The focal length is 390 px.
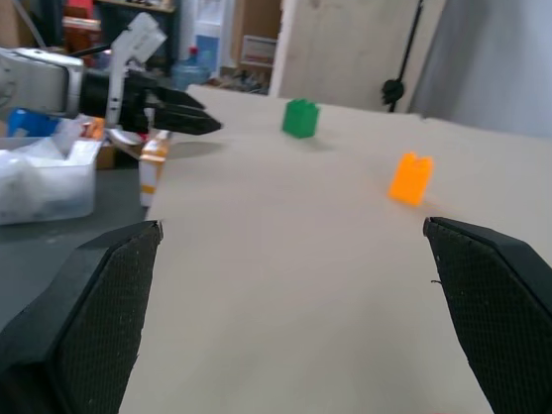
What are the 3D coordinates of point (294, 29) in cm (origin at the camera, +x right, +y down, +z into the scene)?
(5.3, -50.4, 109.3)

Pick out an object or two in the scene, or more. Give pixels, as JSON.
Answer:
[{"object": "plastic bin", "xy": [27, 177]}]

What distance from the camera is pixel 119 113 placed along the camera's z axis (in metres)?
0.40

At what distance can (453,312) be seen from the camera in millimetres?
91

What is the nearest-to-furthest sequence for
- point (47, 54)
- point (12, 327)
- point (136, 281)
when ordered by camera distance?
point (12, 327), point (136, 281), point (47, 54)

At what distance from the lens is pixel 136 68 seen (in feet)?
1.33

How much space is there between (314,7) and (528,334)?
45.68 inches

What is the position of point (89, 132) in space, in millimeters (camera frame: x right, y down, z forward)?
(-720, -289, 1502)

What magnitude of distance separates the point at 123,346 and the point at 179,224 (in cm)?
22.0

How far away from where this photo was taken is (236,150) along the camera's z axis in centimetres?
43.5

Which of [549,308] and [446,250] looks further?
[446,250]

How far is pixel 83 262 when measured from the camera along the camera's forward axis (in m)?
0.07

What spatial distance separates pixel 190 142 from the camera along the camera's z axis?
431 mm

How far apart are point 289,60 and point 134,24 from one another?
815 mm

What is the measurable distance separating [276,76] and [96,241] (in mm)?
1160

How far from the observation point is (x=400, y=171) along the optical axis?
37.8 cm

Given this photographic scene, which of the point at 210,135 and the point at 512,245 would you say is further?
the point at 210,135

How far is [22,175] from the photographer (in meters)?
1.19
